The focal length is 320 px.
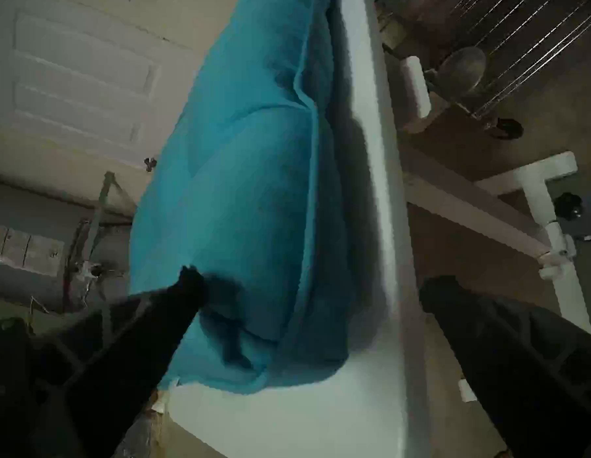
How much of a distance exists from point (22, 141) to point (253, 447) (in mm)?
1977

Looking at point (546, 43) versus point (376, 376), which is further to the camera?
point (546, 43)

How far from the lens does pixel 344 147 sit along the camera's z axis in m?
0.23

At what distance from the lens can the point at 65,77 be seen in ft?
4.06

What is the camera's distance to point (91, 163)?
5.454 feet

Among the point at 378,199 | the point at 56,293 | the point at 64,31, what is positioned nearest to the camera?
the point at 378,199

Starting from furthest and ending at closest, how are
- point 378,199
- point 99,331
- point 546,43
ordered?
1. point 546,43
2. point 378,199
3. point 99,331

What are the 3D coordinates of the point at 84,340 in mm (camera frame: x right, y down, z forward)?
(-48, 26, 70)

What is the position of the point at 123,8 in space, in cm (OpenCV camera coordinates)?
(-62.6, -77.3, 99.7)

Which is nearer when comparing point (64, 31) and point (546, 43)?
point (546, 43)

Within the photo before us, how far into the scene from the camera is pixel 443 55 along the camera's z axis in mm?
1002

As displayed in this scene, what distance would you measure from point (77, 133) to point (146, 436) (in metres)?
1.50

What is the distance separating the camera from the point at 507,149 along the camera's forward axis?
871mm

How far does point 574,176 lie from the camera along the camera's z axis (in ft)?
2.27

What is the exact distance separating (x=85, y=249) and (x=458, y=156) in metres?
1.79

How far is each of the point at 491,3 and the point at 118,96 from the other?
1.52 meters

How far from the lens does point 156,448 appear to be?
1.30 metres

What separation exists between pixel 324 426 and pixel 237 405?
0.404ft

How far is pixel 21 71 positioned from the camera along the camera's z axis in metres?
1.18

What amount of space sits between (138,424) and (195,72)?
1612mm

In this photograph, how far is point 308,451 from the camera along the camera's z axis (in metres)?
0.18

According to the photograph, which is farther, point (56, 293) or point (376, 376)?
point (56, 293)

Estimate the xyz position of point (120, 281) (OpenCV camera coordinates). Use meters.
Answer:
(-0.918, 0.285, 1.662)
